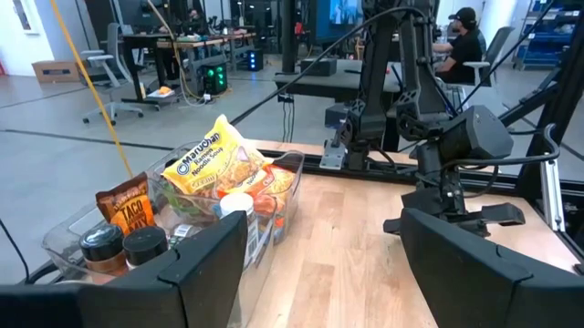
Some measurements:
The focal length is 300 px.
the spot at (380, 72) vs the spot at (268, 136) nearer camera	the spot at (380, 72)
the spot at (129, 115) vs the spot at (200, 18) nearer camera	the spot at (129, 115)
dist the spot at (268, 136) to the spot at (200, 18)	9.3 ft
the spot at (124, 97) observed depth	13.6 ft
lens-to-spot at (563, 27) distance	14.7 ft
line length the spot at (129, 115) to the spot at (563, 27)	21.2 ft
